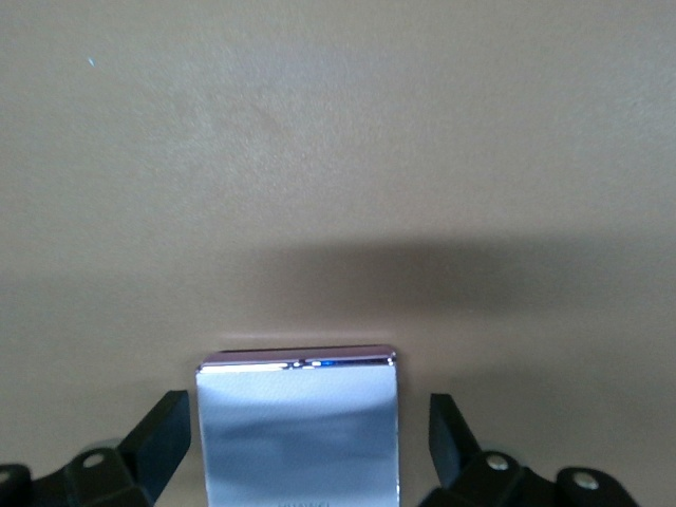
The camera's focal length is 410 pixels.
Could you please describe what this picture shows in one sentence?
A shiny, pale bluish-lavender, phone-like object with rounded corners lies on a plain beige surface between the black fingers of a gripper.
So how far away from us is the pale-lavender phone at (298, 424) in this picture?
approximately 6.1 inches
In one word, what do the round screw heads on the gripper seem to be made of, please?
Metal
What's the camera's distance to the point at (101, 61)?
approximately 6.1 inches
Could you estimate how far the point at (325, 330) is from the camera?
approximately 6.4 inches
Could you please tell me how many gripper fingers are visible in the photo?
There are two gripper fingers visible.
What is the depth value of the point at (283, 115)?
approximately 6.1 inches
